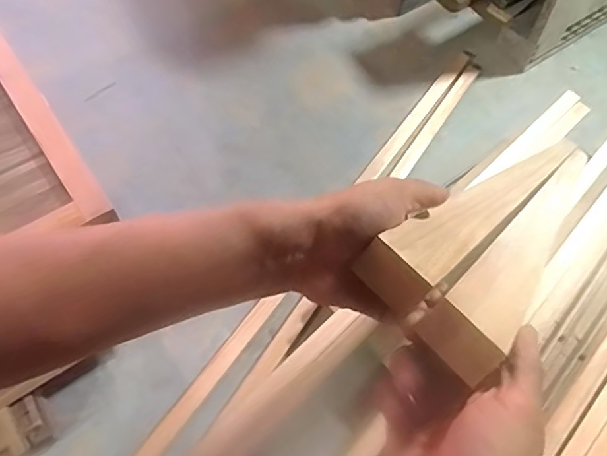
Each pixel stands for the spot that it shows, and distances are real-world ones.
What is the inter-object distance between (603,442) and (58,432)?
1241 millimetres

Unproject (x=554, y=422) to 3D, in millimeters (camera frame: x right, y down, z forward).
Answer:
(565, 435, 1183)

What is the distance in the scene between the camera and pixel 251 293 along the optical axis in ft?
1.12

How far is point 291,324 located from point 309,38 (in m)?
1.09

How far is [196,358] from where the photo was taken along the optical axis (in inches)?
55.13

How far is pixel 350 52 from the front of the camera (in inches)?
74.26

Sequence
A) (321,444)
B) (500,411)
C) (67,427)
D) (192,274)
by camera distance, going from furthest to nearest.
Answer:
(67,427) → (321,444) → (192,274) → (500,411)

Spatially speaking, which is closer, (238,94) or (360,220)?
(360,220)

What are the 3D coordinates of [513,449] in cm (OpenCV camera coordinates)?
(10.3, 10.8, 25.9)

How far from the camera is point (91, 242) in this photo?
0.30 meters

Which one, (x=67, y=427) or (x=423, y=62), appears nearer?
(x=67, y=427)

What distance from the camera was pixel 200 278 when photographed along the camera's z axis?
12.68 inches

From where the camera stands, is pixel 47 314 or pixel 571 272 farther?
pixel 571 272

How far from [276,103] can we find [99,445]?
1133 mm

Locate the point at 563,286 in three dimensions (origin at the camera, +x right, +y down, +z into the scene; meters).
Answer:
(0.659, 0.148, 1.311)

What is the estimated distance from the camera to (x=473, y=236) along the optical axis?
0.41 metres

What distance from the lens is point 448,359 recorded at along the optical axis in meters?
0.30

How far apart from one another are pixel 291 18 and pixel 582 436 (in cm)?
173.9

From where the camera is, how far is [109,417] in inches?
54.34

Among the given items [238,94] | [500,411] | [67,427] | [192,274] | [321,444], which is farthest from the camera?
[238,94]

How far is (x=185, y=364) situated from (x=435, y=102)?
1150 millimetres

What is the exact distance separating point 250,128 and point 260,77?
22.1cm

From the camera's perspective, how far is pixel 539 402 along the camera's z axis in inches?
10.72
